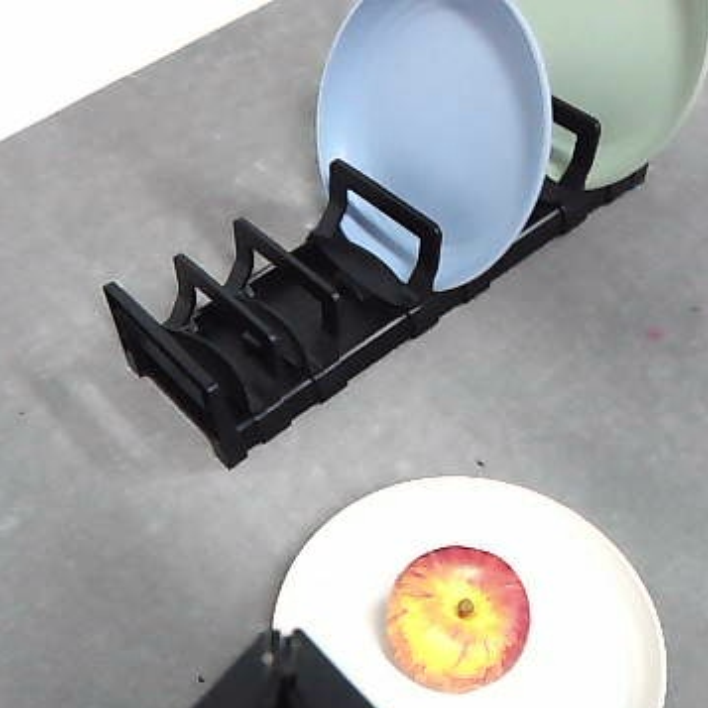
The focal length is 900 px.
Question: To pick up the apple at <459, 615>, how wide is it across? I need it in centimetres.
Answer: 7.2 centimetres

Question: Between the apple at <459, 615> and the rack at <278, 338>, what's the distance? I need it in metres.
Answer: 0.197 metres

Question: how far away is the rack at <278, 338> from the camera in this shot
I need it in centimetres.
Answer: 54.1 centimetres

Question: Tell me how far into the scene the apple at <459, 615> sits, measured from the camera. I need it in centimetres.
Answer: 46.2 centimetres

